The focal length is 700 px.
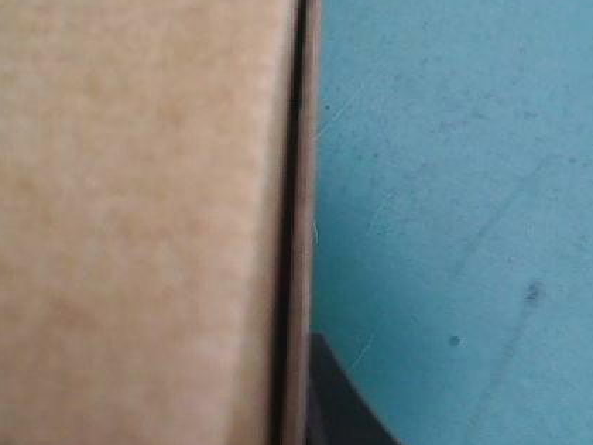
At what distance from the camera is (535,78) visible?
308 millimetres

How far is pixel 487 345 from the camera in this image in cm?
30.0

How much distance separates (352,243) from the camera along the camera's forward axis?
310 millimetres

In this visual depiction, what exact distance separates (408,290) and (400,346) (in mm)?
24

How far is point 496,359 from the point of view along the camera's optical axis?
300mm

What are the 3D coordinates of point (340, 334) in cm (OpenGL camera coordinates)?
(1.9, -4.9, -30.7)

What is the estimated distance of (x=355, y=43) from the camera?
1.044 feet

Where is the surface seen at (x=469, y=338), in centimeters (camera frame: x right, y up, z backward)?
(7.3, -4.9, -30.1)

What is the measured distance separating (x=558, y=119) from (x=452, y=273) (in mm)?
80

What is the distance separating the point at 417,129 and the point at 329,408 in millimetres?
232

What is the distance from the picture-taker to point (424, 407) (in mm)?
301

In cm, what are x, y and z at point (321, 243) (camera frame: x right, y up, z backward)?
(1.1, -0.9, -31.2)

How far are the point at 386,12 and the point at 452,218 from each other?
0.322 feet

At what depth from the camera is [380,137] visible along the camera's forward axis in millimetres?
313

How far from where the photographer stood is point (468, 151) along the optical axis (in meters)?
0.308

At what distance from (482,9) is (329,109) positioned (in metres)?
0.080

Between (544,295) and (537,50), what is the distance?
0.106m

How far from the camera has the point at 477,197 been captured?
30.6 centimetres
